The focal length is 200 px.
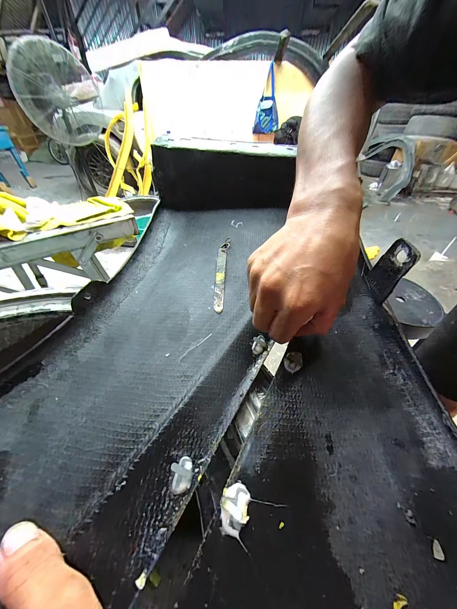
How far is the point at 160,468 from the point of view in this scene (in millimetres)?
153

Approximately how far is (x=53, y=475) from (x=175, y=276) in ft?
0.702

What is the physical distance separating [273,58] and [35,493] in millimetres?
2810

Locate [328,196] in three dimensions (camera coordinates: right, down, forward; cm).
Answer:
(8.2, -8.9, 16.9)

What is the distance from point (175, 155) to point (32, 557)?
43.1 centimetres

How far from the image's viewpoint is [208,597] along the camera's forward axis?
0.108m

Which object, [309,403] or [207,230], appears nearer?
[309,403]

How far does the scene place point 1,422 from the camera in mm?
170

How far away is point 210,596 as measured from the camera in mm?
108

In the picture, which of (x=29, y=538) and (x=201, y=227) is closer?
(x=29, y=538)

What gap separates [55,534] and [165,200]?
405 millimetres

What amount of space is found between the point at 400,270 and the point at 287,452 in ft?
0.598

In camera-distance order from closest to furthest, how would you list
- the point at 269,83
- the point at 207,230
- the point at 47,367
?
1. the point at 47,367
2. the point at 207,230
3. the point at 269,83

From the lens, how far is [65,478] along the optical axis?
0.485ft

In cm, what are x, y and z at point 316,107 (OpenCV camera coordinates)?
(9.2, -20.5, 21.3)

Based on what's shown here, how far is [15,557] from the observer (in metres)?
0.111

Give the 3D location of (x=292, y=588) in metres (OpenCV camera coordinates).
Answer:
(0.036, 0.158, 0.114)

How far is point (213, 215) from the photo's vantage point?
35.0cm

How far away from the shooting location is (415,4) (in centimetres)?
16.6

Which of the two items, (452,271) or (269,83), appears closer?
(452,271)

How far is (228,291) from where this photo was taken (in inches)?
10.17

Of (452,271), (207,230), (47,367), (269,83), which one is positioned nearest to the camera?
(47,367)

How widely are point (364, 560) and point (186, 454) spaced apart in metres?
0.125
